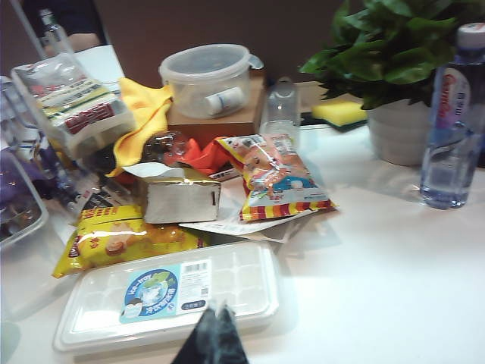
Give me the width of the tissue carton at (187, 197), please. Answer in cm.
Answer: 6.2 centimeters
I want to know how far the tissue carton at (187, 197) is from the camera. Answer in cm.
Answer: 45.5 centimeters
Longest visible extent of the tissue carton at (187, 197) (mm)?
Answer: 112 millimeters
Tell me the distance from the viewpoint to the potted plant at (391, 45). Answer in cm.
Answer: 40.8 centimeters
